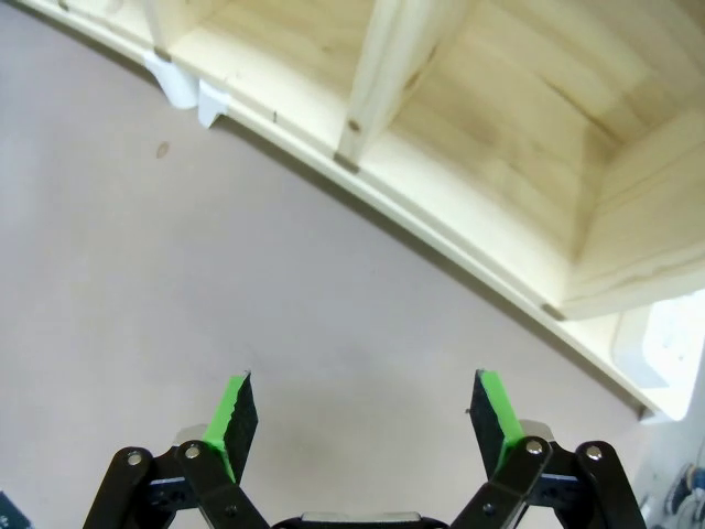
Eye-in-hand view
How much distance separates the camera from the spot at (510, 58), in centimeters? Answer: 30.4
how much deeper in the frame is the spot at (550, 402) than the spot at (387, 103)
Give it in centimeters. Answer: 10.2
Not the pixel distance, the real one: how far is the spot at (510, 58) from the spot at (387, 103), in centimeters? Answer: 17.5
